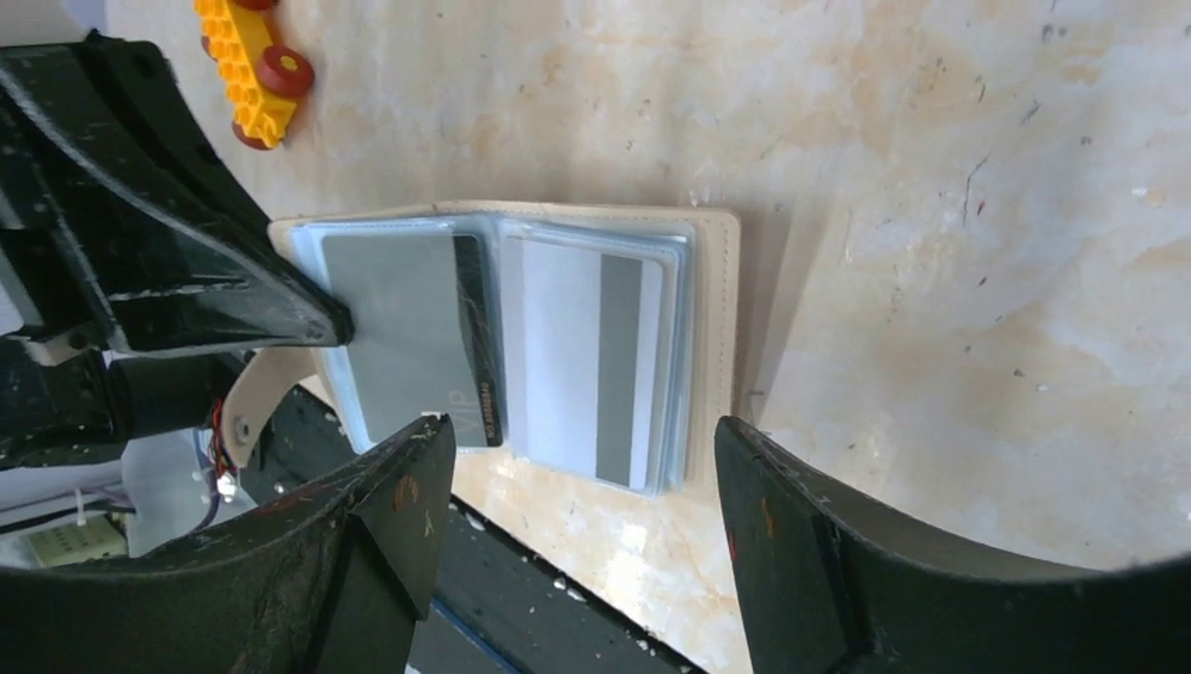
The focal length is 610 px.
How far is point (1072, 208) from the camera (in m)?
0.142
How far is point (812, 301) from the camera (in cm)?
18.4
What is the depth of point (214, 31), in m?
0.352
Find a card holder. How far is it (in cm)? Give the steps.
Location: (535, 322)
Endpoints: (353, 341), (731, 354)
Size in pixels = √((731 − 353)² + (354 − 341)²) = 378 px
Real size ≈ 13.3 cm
Depth = focal length × real size ÷ size in pixels = 610 × 13.3 ÷ 378 = 21.5 cm
